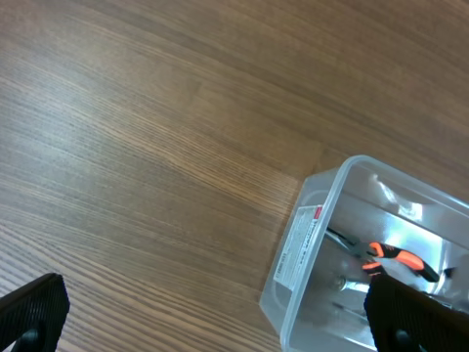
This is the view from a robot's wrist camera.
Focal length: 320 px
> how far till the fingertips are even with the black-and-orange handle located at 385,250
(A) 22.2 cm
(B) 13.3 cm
A
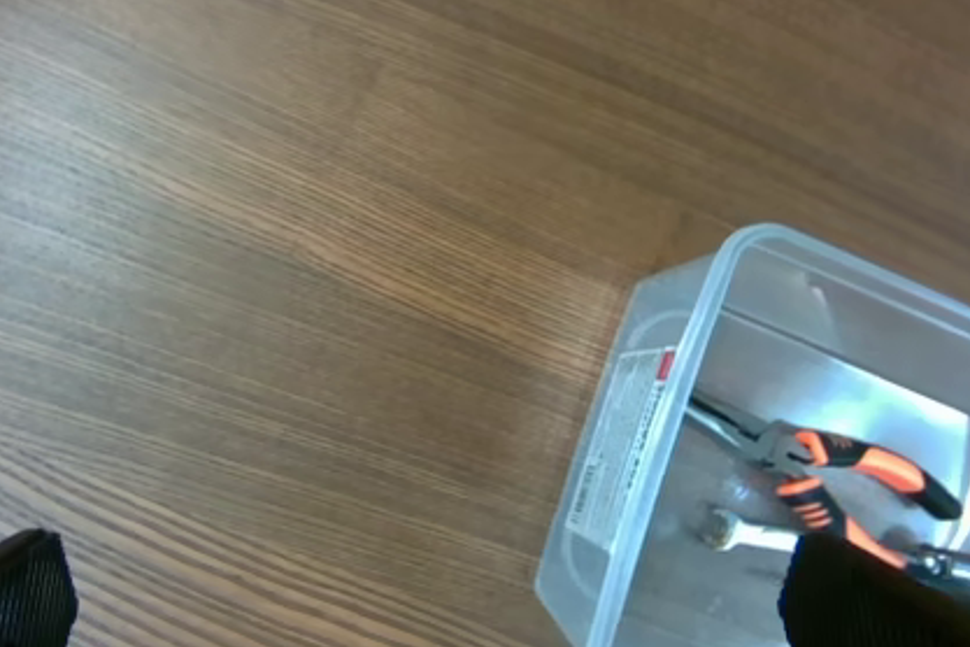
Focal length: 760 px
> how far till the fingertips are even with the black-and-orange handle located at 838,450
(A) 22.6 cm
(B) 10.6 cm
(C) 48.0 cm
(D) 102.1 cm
A
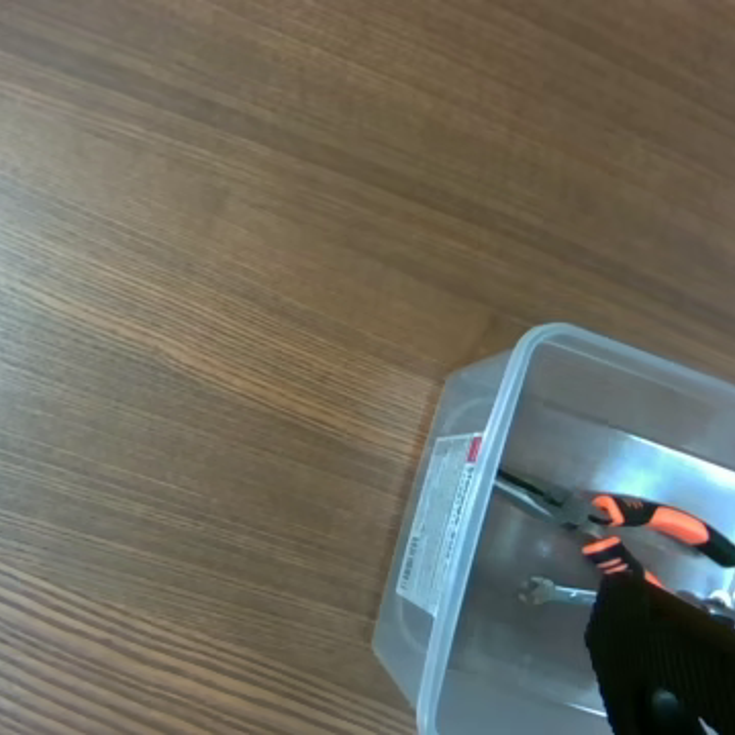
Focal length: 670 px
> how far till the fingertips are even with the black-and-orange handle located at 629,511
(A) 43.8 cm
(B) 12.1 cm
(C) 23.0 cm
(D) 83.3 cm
C
